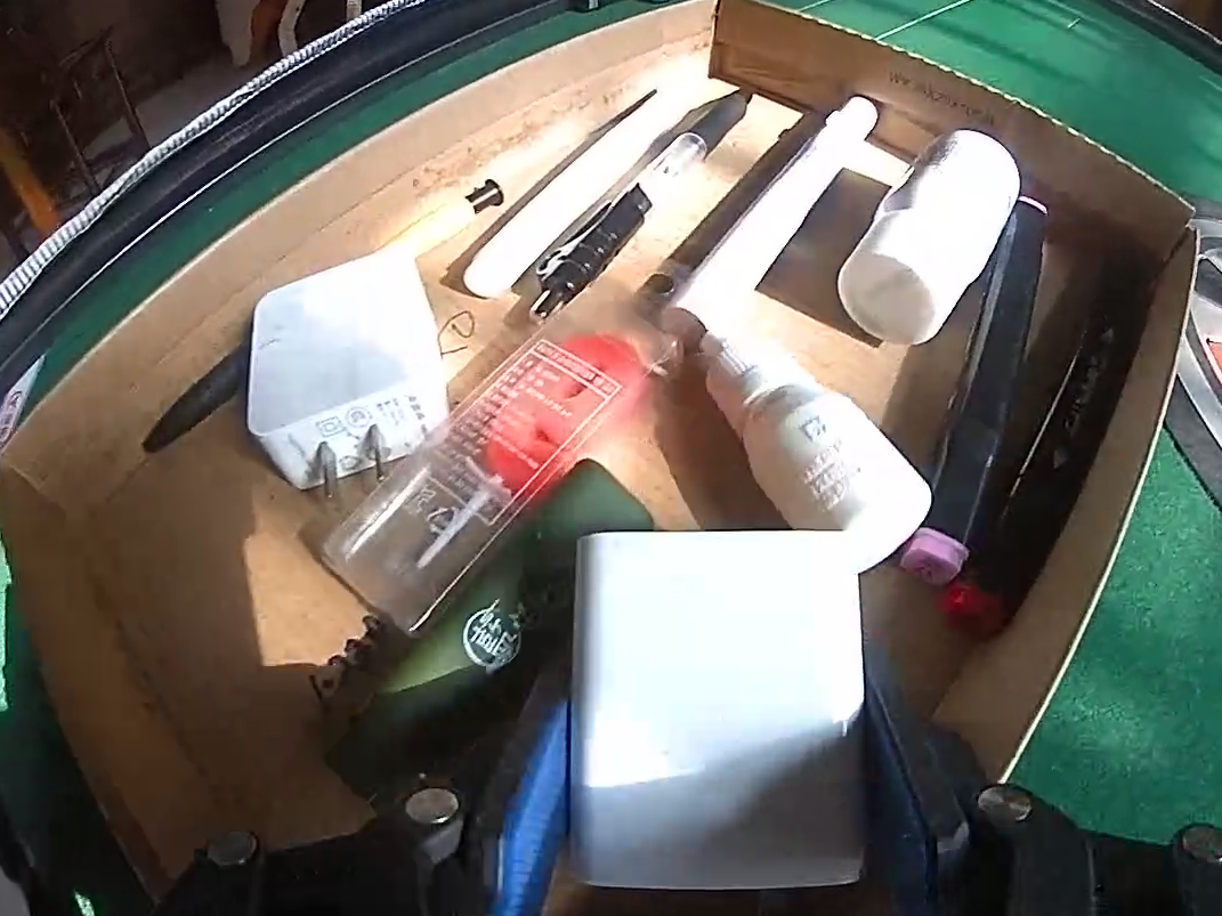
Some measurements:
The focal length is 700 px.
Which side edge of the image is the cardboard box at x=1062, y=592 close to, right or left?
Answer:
right
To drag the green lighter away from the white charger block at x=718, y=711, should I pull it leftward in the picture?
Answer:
yes
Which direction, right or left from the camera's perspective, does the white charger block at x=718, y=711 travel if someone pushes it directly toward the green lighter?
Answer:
left
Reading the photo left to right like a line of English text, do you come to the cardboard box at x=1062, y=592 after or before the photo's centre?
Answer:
after
